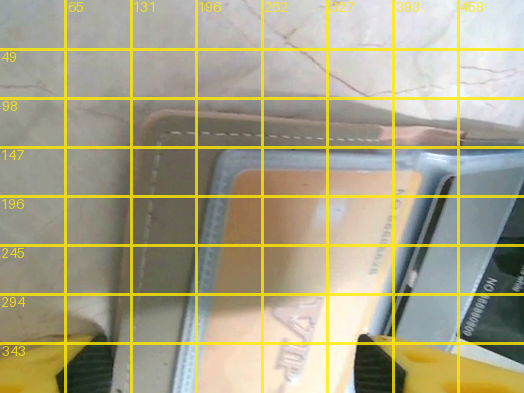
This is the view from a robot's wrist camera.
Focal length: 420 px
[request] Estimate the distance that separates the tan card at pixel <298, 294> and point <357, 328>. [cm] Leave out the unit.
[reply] 3.2
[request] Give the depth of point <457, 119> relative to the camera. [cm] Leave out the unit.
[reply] 13.3
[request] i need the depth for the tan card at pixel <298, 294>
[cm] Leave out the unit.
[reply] 10.5
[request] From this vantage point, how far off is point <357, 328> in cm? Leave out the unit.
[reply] 12.6
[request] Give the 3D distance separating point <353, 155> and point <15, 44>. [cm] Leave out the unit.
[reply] 7.1
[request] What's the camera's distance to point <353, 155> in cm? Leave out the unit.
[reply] 9.9
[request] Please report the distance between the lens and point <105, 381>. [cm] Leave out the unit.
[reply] 8.7
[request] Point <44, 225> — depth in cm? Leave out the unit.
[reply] 7.2
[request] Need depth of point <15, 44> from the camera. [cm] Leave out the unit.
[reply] 6.0
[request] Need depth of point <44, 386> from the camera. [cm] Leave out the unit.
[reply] 6.3
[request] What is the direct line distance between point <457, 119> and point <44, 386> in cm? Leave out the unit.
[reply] 12.9
